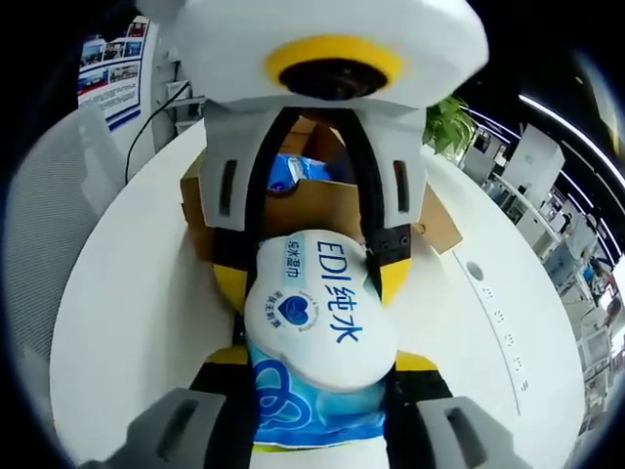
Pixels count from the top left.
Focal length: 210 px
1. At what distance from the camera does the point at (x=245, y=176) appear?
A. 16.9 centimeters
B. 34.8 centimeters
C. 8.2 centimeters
C
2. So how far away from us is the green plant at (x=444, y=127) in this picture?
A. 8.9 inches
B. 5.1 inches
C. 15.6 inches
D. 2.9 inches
C
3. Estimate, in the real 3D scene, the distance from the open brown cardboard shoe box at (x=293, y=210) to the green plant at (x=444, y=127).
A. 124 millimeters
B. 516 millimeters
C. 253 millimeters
B
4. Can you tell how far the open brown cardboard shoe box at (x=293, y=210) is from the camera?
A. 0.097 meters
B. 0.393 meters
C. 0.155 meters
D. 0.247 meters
C
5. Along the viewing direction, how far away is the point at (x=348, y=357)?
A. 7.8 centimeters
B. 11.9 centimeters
A
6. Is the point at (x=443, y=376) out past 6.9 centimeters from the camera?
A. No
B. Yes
B
